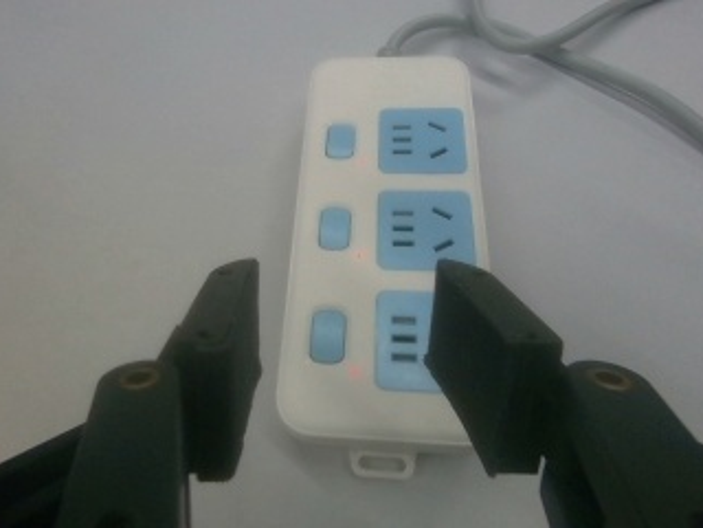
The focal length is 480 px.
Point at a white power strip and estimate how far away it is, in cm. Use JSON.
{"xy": [392, 203], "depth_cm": 18.0}
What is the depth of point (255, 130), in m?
0.243
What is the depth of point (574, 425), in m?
0.063
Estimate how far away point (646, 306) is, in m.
0.183
